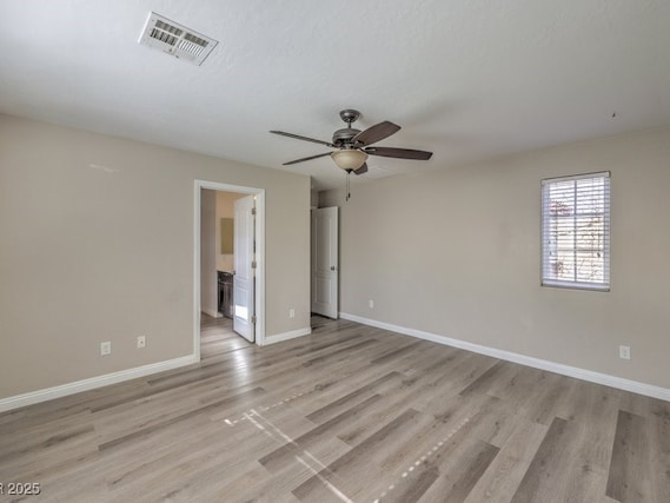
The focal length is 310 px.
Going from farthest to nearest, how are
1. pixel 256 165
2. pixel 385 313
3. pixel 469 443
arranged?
pixel 385 313 > pixel 256 165 > pixel 469 443

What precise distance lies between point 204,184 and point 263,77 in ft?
7.04

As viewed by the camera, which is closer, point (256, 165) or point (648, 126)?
point (648, 126)

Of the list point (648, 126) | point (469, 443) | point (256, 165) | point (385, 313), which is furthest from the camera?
point (385, 313)

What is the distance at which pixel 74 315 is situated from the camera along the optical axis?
309 cm

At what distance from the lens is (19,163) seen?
9.31 feet

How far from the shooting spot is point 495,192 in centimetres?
378

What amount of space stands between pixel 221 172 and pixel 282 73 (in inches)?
89.3

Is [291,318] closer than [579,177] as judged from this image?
No

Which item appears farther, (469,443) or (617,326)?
(617,326)

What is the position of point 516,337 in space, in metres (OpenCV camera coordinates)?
(2.20, 1.04, 3.64)

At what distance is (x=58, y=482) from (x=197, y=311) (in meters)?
2.01

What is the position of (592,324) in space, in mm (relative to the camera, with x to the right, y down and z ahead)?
(2682, 759, 3084)

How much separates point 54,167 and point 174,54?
6.63 feet

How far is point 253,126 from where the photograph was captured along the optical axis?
2928 millimetres

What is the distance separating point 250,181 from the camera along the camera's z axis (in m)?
4.29

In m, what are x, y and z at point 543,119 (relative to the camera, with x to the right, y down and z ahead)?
(1.82, -1.15, 2.61)

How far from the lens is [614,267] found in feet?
9.67

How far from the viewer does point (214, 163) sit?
3961 millimetres

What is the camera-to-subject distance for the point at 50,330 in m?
2.98

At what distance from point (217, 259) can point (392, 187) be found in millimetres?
3721

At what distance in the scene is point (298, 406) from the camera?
8.98ft

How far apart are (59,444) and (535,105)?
4.33 m
